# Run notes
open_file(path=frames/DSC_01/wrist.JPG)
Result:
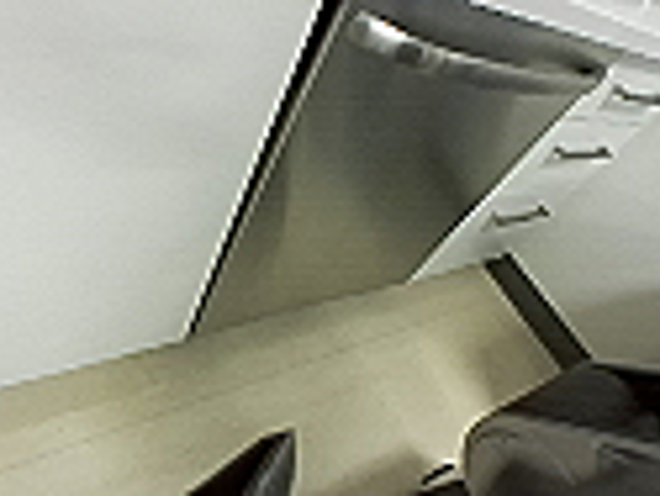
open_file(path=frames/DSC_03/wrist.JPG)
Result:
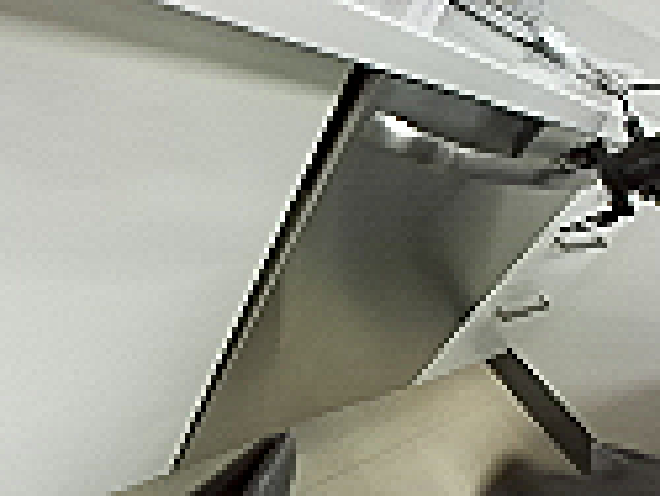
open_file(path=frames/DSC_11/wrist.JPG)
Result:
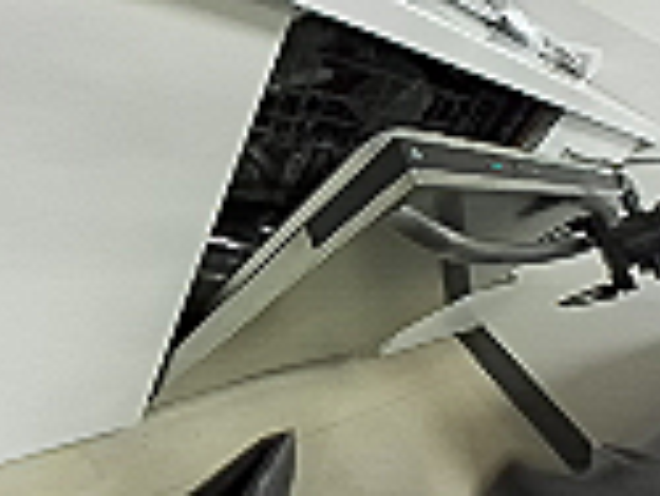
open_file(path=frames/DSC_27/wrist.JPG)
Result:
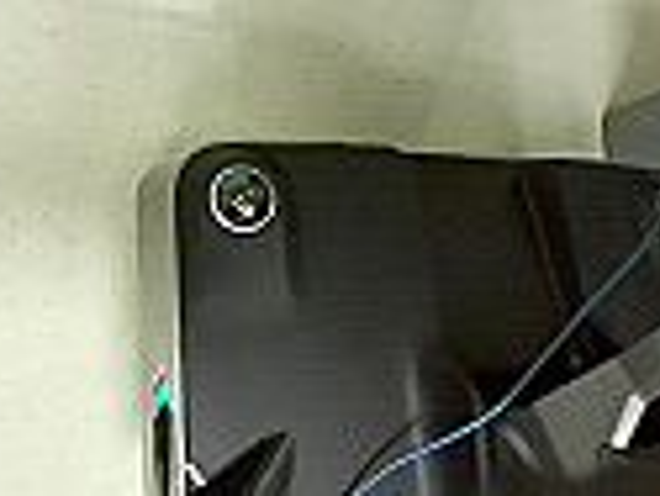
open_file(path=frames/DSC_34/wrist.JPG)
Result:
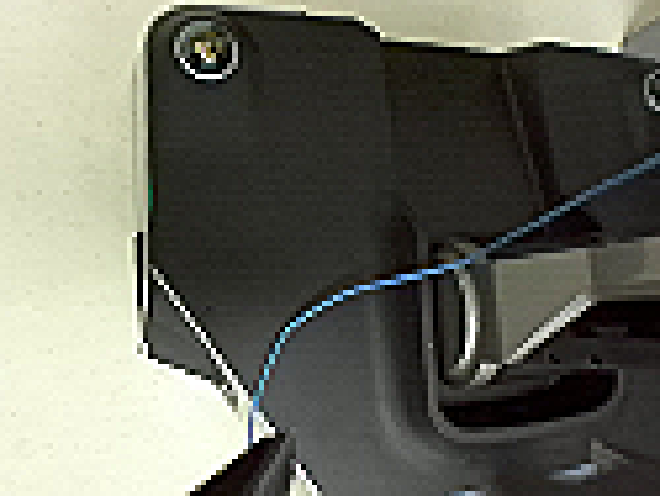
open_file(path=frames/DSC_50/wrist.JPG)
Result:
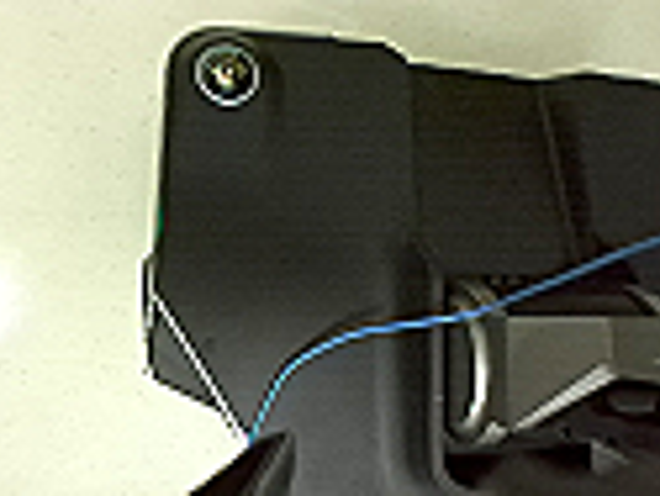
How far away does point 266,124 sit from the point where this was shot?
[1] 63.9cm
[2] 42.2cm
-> 2
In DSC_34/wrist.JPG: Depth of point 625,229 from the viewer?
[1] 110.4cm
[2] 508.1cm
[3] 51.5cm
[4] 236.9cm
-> 3
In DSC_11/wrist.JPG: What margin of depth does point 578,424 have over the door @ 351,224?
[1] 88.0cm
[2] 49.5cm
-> 1
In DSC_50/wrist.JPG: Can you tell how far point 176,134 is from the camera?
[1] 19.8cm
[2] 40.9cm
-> 2
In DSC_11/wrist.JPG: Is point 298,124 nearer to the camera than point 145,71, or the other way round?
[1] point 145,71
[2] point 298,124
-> 1
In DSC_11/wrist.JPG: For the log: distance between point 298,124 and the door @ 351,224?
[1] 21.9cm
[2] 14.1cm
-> 1
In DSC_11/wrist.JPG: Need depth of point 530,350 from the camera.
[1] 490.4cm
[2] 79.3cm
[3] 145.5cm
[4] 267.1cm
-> 3
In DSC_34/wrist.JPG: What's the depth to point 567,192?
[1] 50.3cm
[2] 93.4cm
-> 1
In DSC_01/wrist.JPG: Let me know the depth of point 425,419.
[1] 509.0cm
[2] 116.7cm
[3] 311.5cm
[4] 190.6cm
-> 2
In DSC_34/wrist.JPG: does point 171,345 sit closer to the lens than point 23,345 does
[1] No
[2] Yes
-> 2
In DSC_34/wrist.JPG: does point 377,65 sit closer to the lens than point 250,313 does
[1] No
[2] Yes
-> 1
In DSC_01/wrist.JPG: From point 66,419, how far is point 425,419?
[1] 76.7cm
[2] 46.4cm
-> 1
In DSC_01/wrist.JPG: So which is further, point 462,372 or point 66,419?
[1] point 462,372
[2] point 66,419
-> 1
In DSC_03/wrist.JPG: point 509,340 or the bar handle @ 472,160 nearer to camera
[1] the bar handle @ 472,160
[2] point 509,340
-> 1
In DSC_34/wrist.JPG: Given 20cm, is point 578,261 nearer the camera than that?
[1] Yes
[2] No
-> 2
